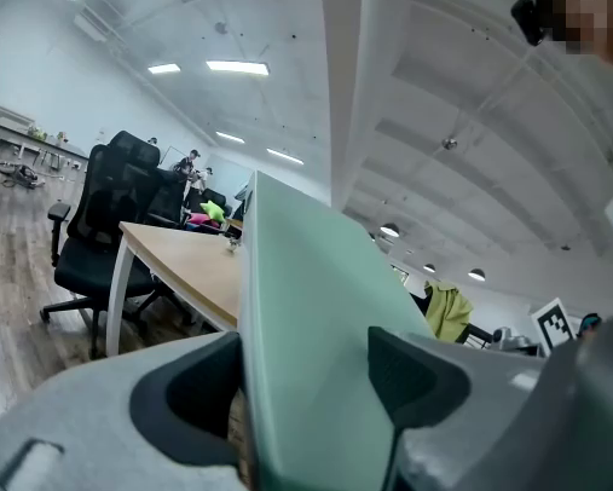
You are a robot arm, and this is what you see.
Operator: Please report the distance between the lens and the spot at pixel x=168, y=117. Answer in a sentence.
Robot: The camera is separated from the spot at pixel x=168, y=117 by 3883 millimeters.
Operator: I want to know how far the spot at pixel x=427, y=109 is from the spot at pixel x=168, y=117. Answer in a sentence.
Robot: The spot at pixel x=427, y=109 and the spot at pixel x=168, y=117 sit about 6384 millimeters from each other.
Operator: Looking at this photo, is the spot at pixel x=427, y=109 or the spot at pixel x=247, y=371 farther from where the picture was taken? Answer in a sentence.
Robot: Between the spot at pixel x=427, y=109 and the spot at pixel x=247, y=371, the more distant from the lens is the spot at pixel x=427, y=109.
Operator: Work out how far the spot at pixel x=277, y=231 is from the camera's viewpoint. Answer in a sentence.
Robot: The estimated depth of the spot at pixel x=277, y=231 from the camera is 126 millimeters.
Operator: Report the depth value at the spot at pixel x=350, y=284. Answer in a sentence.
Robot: The distance from the camera to the spot at pixel x=350, y=284 is 130 millimeters.
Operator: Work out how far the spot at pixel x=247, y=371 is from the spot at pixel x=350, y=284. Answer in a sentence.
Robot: distance from the spot at pixel x=247, y=371 to the spot at pixel x=350, y=284 is roughly 89 millimeters
